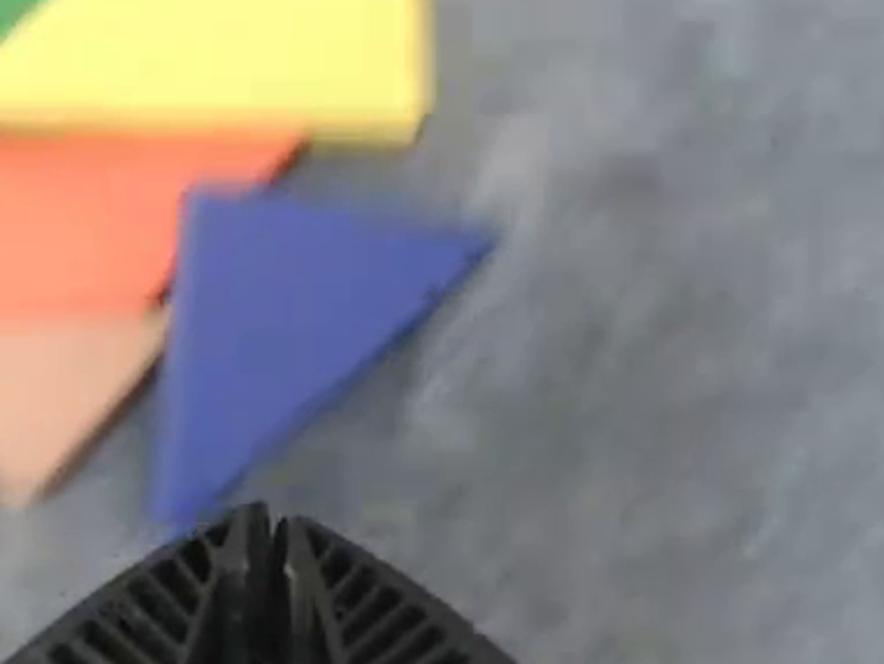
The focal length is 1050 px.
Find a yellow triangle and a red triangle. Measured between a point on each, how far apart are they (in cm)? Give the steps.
Yellow triangle: pixel (256, 1), depth ≈ 15.2 cm
Red triangle: pixel (24, 228), depth ≈ 14.5 cm
Difference in the image plane ≈ 4.6 cm
Depth difference = 15.2 − 14.5 = 0.7 cm
Straight-line distance = √(difference in the image plane² + depth difference²) = √(4.6² + 0.7²) = 4.7 cm
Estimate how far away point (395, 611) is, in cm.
10.8
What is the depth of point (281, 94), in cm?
15.0
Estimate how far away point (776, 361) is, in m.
0.161
